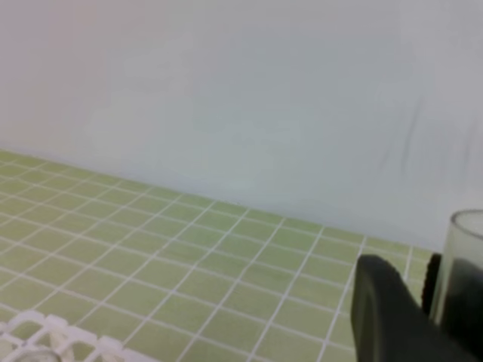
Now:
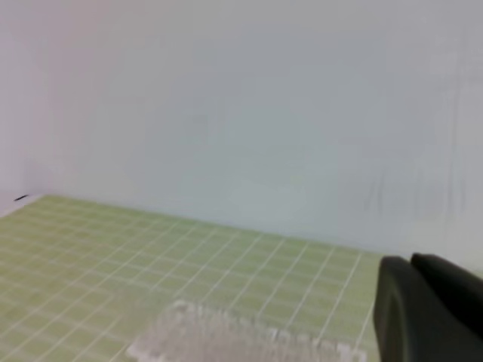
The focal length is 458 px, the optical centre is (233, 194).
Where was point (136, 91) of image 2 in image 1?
out of view
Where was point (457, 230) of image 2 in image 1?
out of view
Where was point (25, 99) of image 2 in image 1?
out of view
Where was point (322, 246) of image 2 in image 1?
[308, 227]
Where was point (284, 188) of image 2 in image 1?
[258, 136]
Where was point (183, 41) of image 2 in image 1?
out of view
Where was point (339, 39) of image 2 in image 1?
out of view
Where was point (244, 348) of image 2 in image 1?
out of view
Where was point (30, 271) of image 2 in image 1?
out of view
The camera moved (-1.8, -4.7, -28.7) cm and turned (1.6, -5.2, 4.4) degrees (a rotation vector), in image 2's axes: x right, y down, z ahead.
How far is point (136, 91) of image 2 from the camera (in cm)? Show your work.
In image 1: out of view, so can't triangulate
Estimated depth ≈ 86.3 cm
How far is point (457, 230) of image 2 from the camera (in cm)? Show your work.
In image 1: out of view, so can't triangulate
Estimated depth ≈ 71.6 cm
